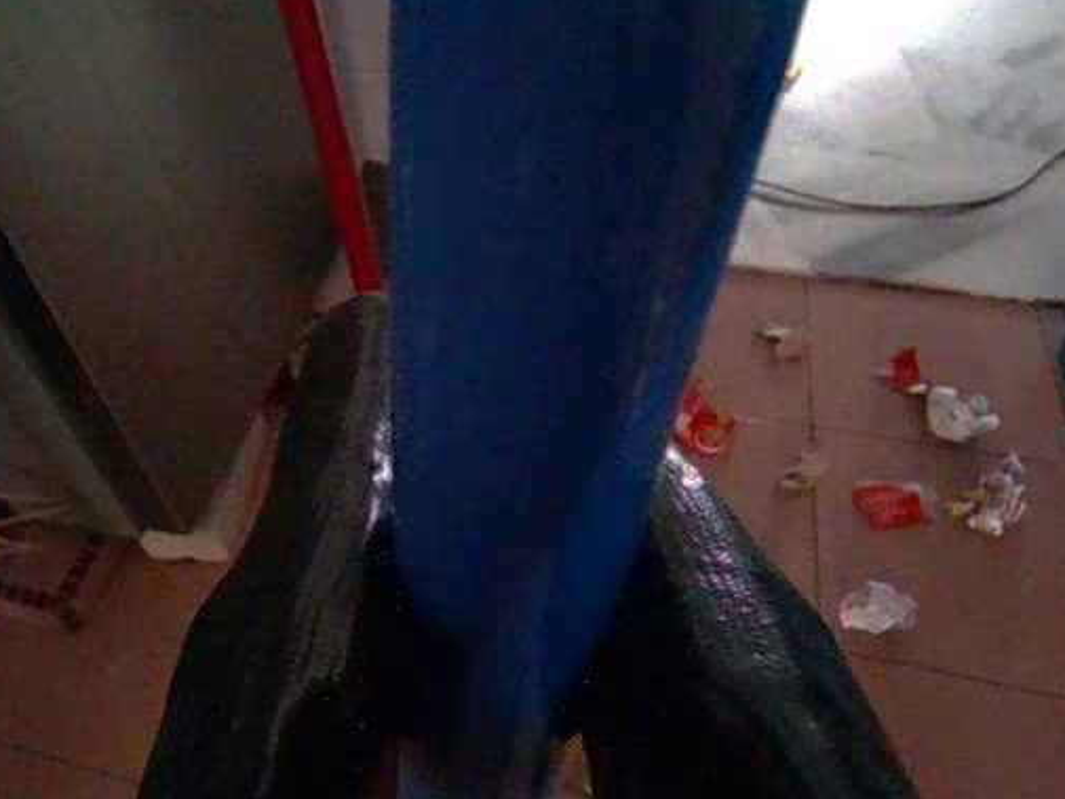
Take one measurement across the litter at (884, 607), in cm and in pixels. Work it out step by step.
Real size ≈ 7.2 cm
Edges: (840, 607), (916, 607)
Size in the image = 916 - 840 = 76 px
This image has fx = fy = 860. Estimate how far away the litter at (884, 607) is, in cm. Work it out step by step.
Depth = focal length * real size / size in the image = 860 * 7.2 / 76 = 81.5 cm
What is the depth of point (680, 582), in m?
0.063
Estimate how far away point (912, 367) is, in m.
1.067
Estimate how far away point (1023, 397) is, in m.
1.031
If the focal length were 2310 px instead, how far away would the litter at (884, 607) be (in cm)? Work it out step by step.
Depth = focal length * real size / size in the image = 2310 * 7.2 / 76 = 218.8 cm
